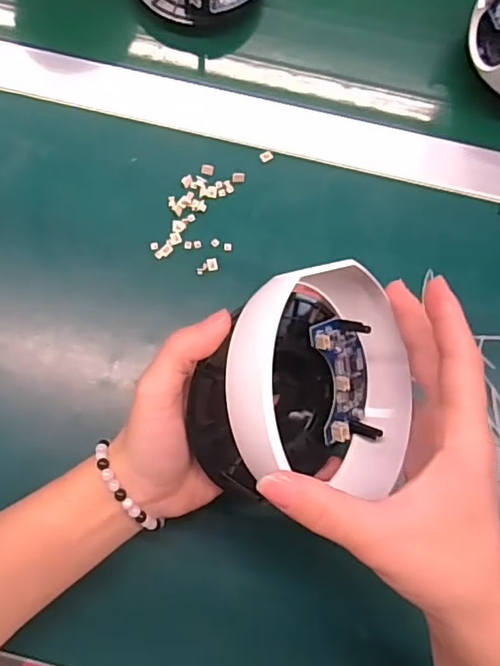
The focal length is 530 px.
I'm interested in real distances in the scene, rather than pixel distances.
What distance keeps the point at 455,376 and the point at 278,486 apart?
8.6cm

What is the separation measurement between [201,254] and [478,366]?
0.189 m

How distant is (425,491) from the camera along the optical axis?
0.684ft

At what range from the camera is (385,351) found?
287mm

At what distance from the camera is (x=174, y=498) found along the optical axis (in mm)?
257

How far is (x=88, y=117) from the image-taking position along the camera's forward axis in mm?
368

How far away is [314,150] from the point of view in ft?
1.579

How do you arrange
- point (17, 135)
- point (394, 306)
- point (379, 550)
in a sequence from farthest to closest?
point (17, 135) > point (394, 306) > point (379, 550)

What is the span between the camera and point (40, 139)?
36.3 cm

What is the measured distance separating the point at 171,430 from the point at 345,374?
97 mm

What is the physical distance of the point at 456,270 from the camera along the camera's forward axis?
0.377 m

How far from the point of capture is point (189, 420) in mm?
244

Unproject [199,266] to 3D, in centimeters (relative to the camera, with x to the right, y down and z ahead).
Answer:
(-3.4, -4.4, 35.0)

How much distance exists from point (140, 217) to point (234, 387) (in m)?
0.185

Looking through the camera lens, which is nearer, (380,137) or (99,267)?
(99,267)

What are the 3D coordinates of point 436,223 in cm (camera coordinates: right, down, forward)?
(12.5, -7.5, 38.2)

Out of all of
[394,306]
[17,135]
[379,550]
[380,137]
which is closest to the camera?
[379,550]

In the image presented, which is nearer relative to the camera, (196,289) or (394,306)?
(394,306)

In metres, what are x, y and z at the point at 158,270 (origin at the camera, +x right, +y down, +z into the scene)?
(-0.062, -0.041, 0.347)

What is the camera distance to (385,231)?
1.234 feet

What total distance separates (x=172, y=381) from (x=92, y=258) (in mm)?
150

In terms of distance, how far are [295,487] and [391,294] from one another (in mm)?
122
